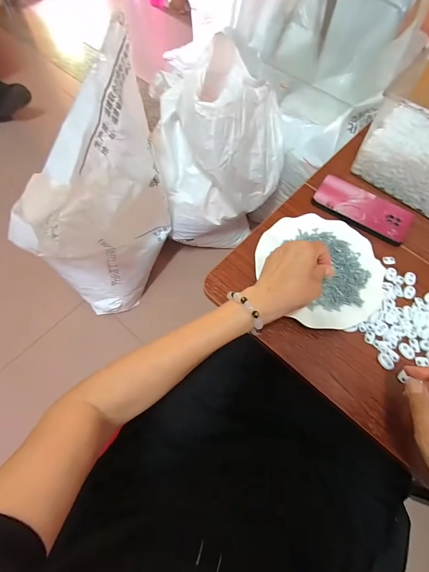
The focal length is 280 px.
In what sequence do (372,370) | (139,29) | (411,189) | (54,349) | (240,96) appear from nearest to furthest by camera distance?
1. (372,370)
2. (411,189)
3. (240,96)
4. (54,349)
5. (139,29)

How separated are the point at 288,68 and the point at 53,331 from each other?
130.7 cm

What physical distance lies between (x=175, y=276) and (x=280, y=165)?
47.9 centimetres

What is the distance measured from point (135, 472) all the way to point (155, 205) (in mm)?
608

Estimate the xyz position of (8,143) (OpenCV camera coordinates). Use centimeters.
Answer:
(-93.6, -65.0, 128.5)

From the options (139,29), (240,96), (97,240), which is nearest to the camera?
(240,96)

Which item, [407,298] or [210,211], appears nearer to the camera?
[407,298]

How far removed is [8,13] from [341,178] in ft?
7.592

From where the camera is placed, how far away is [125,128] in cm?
53.7

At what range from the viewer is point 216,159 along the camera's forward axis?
66.4cm

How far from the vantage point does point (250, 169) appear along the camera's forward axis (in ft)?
2.355

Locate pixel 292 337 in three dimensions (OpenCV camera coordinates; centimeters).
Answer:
(10.8, 7.2, 39.2)

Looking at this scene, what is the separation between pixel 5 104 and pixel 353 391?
1.627 m

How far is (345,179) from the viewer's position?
0.517m

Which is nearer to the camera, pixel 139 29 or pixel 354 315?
pixel 354 315

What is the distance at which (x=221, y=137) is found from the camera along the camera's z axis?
0.631 meters

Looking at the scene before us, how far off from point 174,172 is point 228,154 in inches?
7.14

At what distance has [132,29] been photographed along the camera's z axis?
201.3cm

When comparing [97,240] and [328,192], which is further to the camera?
[97,240]

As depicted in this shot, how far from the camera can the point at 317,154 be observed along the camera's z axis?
769mm

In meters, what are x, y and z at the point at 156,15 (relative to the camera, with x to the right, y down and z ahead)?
(-0.352, -1.655, 1.724)

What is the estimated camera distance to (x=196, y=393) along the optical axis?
415mm

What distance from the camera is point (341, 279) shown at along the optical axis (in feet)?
1.382
